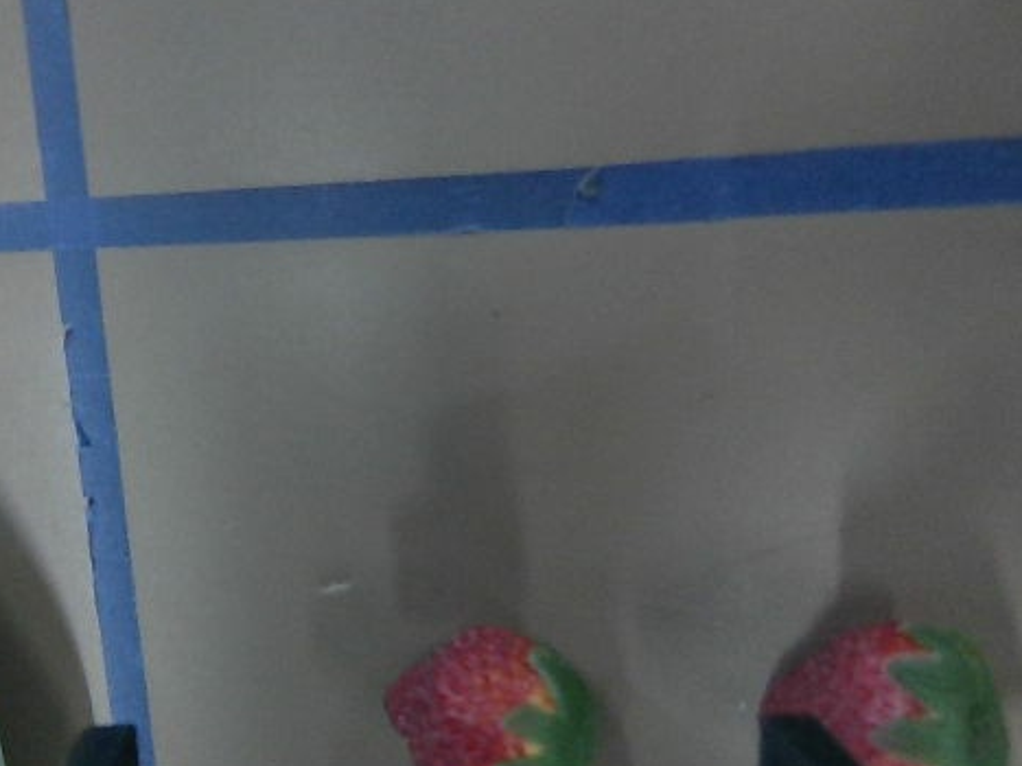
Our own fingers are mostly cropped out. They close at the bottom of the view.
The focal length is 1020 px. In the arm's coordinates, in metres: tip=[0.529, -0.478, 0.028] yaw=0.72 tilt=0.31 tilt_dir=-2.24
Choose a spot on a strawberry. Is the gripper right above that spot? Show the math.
Strawberry: at (491, 712)
Where the gripper would land: (452, 724)
Gap right in the picture: about 0.006 m
Gap up in the picture: about 0.003 m
Picture right, in the arm's axes = (cos(yaw), sin(yaw)) = (cos(0.72), sin(0.72)) = (0.752, 0.659)
Picture up, in the arm's axes = (-sin(yaw), cos(yaw)) = (-0.659, 0.752)
Move = gap right * picture right + gap up * picture up = 0.006 * (0.752, 0.659) + 0.003 * (-0.659, 0.752) = (0.003, 0.006) m
New position = tip + move = (0.529, -0.478) + (0.003, 0.006) = (0.532, -0.472) m
Distance to move = sqrt(0.003^2 + 0.006^2) = 0.007 m
Lined up (within 0.02 m)? 0.007 < 0.02, so yes
